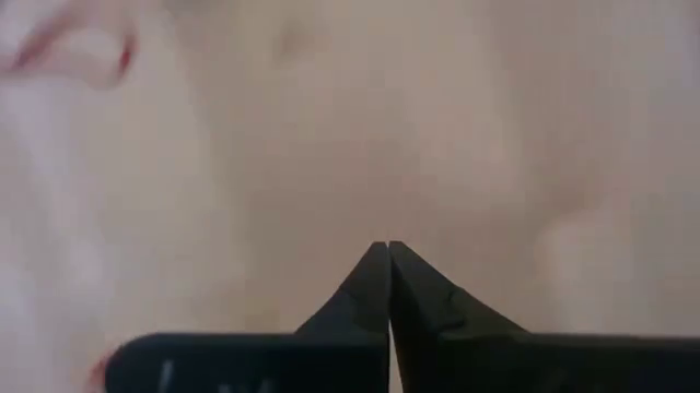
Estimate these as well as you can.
Operator: Let me know the depth of the surface at <448, 45>. (Unit: centimeters) Leave out the unit.
Robot: 16
Operator: What's the depth to the surface at <226, 98>, in centimeters? Leave out the unit.
Robot: 17
Operator: Estimate the camera's range to the surface at <279, 163>. (Unit: centimeters) Leave out the unit.
Robot: 17
Operator: Checking: how far is the surface at <423, 252> from my camera right now, in centimeters? Leave out the unit.
Robot: 18
Operator: From the viewpoint of this shot, is the surface at <53, 114> under 40cm away?
Robot: yes
Operator: How far is it from the surface at <53, 114> over to the surface at <423, 252>, in centimeters? Leave out the unit.
Robot: 20
Operator: What distance is the surface at <223, 161> from the camera at, in centimeters? Leave out the unit.
Robot: 17
